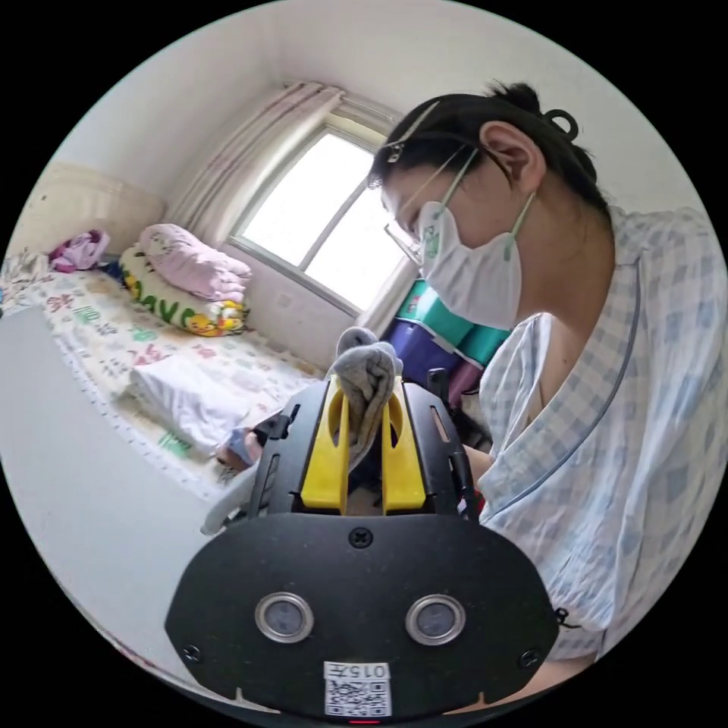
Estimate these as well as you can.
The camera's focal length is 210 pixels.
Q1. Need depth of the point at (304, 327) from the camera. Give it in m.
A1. 1.430m

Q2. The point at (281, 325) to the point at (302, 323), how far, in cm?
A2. 14.9cm

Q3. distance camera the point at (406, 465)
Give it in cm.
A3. 7.1cm

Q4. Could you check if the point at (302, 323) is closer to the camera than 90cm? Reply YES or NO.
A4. NO

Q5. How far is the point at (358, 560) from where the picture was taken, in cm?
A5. 4.1cm

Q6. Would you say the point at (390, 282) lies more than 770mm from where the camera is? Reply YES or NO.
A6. YES

